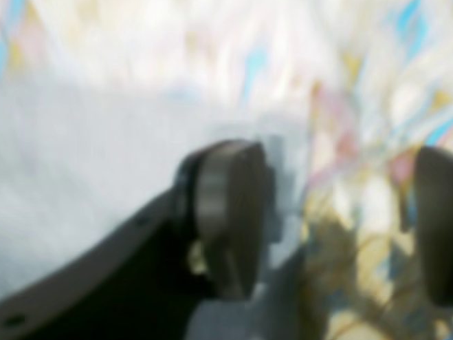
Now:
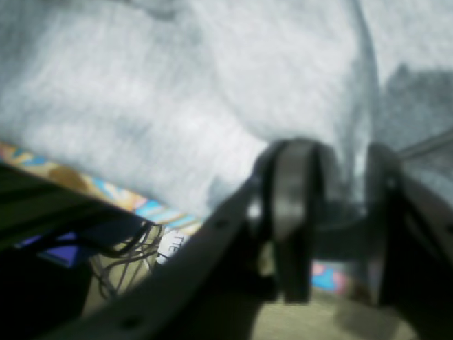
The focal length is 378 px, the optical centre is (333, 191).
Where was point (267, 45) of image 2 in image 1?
out of view
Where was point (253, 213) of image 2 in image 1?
on the gripper
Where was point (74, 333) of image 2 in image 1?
on the gripper
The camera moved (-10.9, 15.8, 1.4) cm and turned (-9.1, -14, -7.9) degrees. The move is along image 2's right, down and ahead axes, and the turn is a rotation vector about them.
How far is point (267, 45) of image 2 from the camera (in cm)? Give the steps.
Match in image 1: out of view, so can't triangulate
Depth ≈ 11.9 cm
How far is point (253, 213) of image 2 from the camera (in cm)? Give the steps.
Match in image 1: it moves with the camera, so can't triangulate
Depth ≈ 9.2 cm
